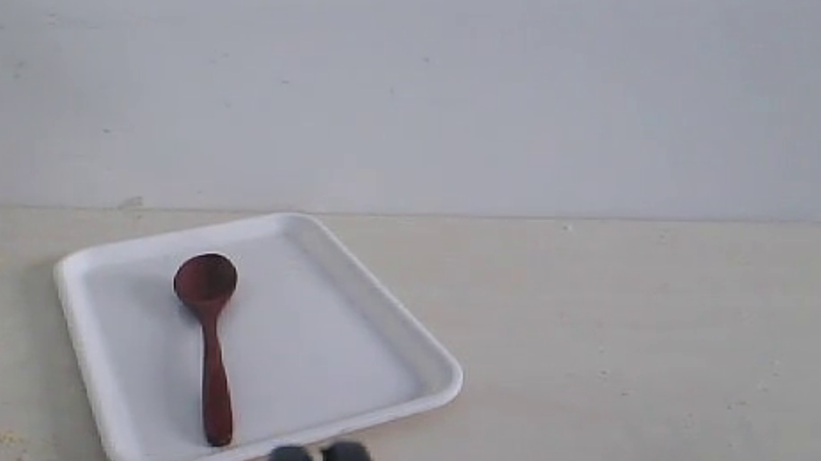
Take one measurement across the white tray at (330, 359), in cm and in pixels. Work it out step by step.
Real size ≈ 19.5 cm
Opposite edges: (84, 377), (390, 294)
Apparent size = √((390 − 84)² + (377 − 294)²) = 317 px
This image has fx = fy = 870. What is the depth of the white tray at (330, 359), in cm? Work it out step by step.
Depth = focal length × real size ÷ apparent size = 870 × 19.5 ÷ 317 = 53.5 cm
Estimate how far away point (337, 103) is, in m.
0.654
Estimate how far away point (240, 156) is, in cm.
68.2
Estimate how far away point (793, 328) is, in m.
0.539
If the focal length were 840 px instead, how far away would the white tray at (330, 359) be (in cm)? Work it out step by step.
Depth = focal length × real size ÷ apparent size = 840 × 19.5 ÷ 317 = 51.7 cm
